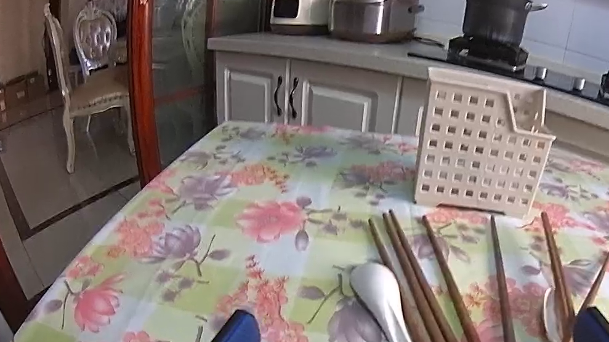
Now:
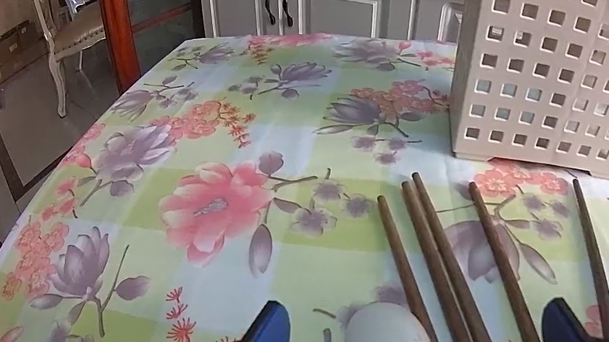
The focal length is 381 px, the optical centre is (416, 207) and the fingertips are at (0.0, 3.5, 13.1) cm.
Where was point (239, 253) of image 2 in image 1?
[288, 241]
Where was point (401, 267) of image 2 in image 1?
[381, 251]
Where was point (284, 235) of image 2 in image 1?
[315, 235]
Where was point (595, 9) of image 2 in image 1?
[492, 109]
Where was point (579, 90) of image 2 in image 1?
[488, 158]
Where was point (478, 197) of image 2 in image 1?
[427, 223]
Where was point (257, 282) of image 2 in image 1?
[300, 254]
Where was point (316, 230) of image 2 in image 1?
[333, 233]
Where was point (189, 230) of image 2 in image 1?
[256, 229]
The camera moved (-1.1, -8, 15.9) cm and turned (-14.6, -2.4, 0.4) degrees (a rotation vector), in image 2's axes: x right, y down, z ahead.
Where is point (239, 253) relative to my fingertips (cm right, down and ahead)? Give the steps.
In image 1: (288, 241)
Lens distortion: significant, but it mostly cancels in the depth
Without the rotation = (288, 241) rotated by (14.6, 2.4, -0.4) degrees = (304, 144)
Shift in y = 144 - 253 = -109 px
Pixels from centre = 144 - 207 = -63 px
Depth = (focal length * move down - pixels from centre * move ahead) / shift = (381 * (-8) - (-63) * 15.9) / (-109) = (-3048 - (-1001.7)) / (-109) = -2046.3 / (-109) = 18.8 cm
Right of the camera ≈ -9.6 cm
Down from the camera ≈ 2.5 cm
From the fingertips = (right, down, depth) - fingertips = (-9.6, 2.5, 18.8) - (0.0, 3.5, 13.1) = (-9.6, -1.0, 5.7) cm
Between the fingers? no
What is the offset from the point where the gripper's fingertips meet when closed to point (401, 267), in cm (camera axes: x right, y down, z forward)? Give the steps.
In image 1: (381, 251)
Lens distortion: small
Without the rotation = (381, 251) rotated by (14.6, 2.4, -0.4) degrees = (397, 154)
Shift in y = 154 - 267 = -113 px
Pixels from centre = 154 - 207 = -53 px
Depth = (focal length * move down - pixels from centre * move ahead) / shift = (381 * (-8) - (-53) * 15.9) / (-113) = (-3048 - (-842.7)) / (-113) = -2205.3 / (-113) = 19.5 cm
Right of the camera = (x - centre x) * depth / focal length = (401 - 416) * 19.5 / 381 = -0.8 cm
Down from the camera = (y - centre y) * depth / focal length = (267 - 207) * 19.5 / 381 = 3.1 cm
From the fingertips = (right, down, depth) - fingertips = (-0.8, 3.1, 19.5) - (0.0, 3.5, 13.1) = (-0.8, -0.4, 6.4) cm
Between the fingers? no
